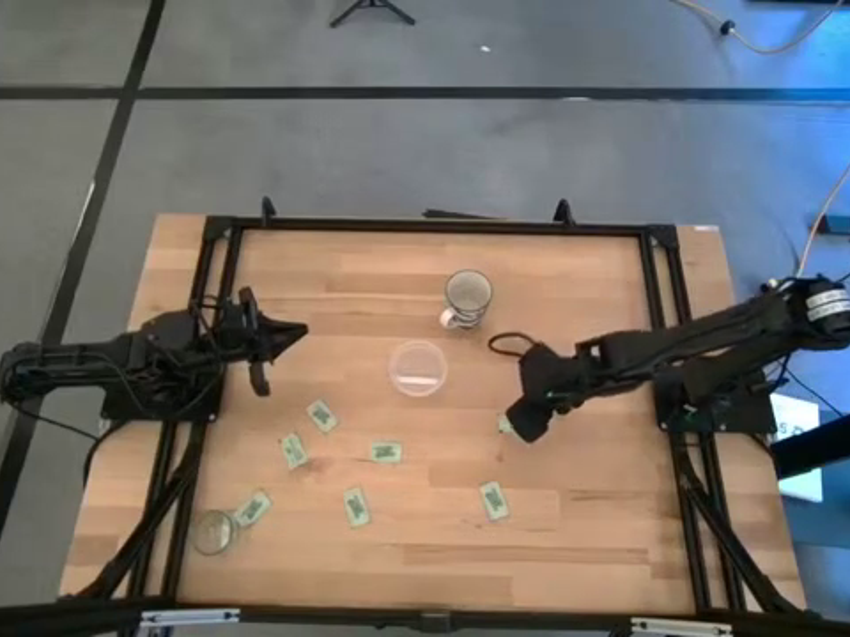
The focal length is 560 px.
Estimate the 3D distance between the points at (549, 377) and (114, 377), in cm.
69.6
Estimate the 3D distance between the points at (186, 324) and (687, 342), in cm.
67.7
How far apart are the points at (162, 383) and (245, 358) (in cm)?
14.7
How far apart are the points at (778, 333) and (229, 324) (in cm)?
72.6
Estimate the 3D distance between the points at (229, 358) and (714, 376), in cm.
75.8
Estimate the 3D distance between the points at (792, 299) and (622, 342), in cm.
21.6
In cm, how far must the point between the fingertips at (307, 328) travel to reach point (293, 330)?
2.4
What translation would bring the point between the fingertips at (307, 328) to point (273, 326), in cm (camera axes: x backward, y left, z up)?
1.7, 5.0, 0.3
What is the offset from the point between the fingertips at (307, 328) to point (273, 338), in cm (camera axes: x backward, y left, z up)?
3.1, 4.6, -1.6
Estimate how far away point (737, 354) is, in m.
0.836
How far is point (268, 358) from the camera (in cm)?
88.5
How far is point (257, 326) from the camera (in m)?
0.897
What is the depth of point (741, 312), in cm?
69.3
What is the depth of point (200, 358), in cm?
86.0
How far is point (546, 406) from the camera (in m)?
0.898
